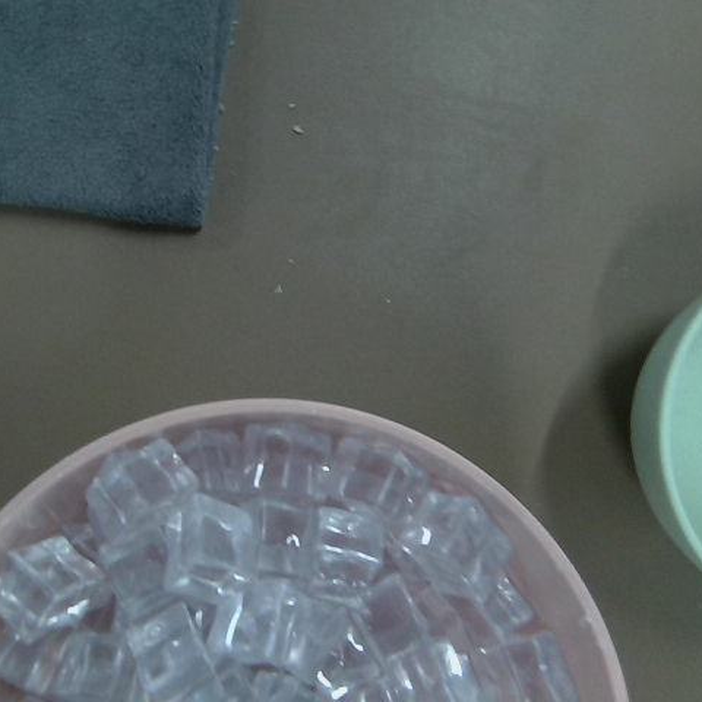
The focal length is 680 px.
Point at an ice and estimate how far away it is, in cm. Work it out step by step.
Position in the image: (48, 585)
Opposite edges: (2, 620), (82, 558)
Size in the image = √((82 − 2)² + (620 − 558)²) = 101 px
True size ≈ 2.9 cm
Depth = focal length × true size ÷ size in the image = 680 × 2.9 ÷ 101 = 19.5 cm
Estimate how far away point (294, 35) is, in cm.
29.0
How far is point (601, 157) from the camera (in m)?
0.29
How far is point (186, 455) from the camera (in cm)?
20.0
